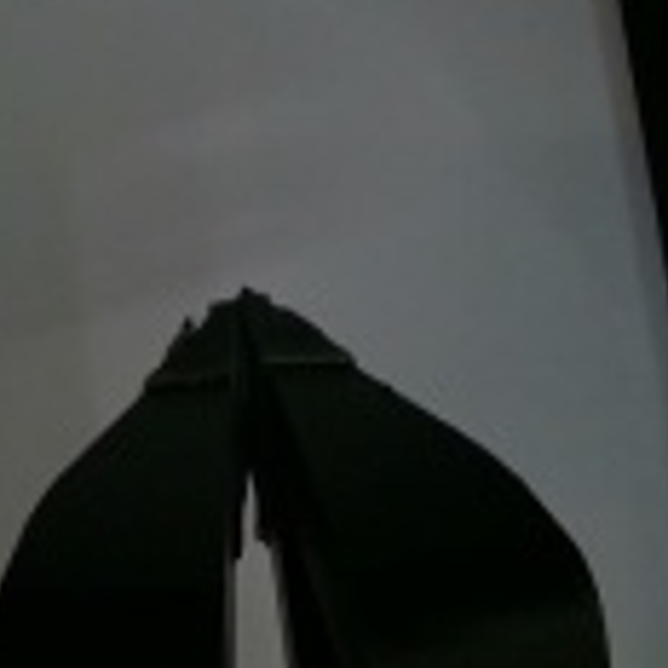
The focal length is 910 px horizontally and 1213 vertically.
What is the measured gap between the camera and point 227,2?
26.1cm

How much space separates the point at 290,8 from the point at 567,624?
0.21 m

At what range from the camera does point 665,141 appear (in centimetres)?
27.8

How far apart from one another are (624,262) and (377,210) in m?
0.07

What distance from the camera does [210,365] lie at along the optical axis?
116mm

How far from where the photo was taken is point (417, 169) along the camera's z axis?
0.877ft

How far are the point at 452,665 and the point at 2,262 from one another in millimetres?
212

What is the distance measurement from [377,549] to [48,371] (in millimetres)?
195

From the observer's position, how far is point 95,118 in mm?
257

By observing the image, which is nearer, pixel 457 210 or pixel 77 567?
pixel 77 567

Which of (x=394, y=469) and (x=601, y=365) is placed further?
(x=601, y=365)

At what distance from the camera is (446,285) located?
0.879 feet

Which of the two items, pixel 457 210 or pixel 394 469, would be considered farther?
pixel 457 210

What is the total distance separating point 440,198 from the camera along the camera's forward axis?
0.27 meters

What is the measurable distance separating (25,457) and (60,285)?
39 mm

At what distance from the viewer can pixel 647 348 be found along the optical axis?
10.89 inches

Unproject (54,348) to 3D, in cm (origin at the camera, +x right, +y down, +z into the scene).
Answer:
(-8.1, 0.3, 25.6)

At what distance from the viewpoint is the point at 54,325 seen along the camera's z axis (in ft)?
0.84

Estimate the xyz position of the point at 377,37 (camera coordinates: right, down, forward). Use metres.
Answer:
(0.012, -0.065, 0.266)

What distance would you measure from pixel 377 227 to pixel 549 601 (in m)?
0.19

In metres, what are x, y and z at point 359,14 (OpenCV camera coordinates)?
(0.007, -0.070, 0.265)
